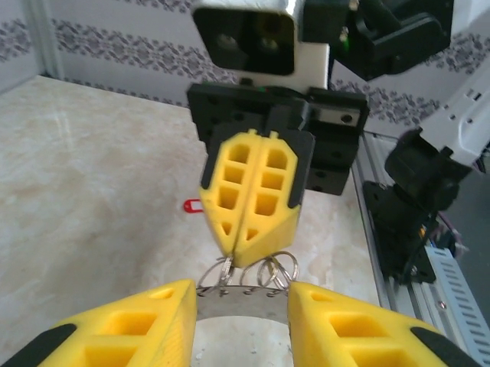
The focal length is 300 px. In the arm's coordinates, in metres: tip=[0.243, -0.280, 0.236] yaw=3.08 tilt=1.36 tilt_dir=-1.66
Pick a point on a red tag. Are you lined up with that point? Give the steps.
Red tag: pixel (193, 205)
Where the gripper would land if it went straight down: below the picture
Offset right in the picture ≈ -0.040 m
Offset up in the picture ≈ 0.271 m
Picture right, in the arm's axes = (cos(yaw), sin(yaw)) = (cos(3.08), sin(3.08)) = (-0.998, 0.062)
Picture up, in the arm's axes = (-sin(yaw), cos(yaw)) = (-0.062, -0.998)
Move = offset right · picture right + offset up · picture up = -0.040 · (-0.998, 0.062) + 0.271 · (-0.062, -0.998) = (0.023, -0.273) m
New position = tip + move = (0.243, -0.280) + (0.023, -0.273) = (0.266, -0.553) m
Distance to move = √(0.023² + (-0.273)²) = 0.274 m
Lined up (within 0.02 m)? 0.274 ≥ 0.02, so no
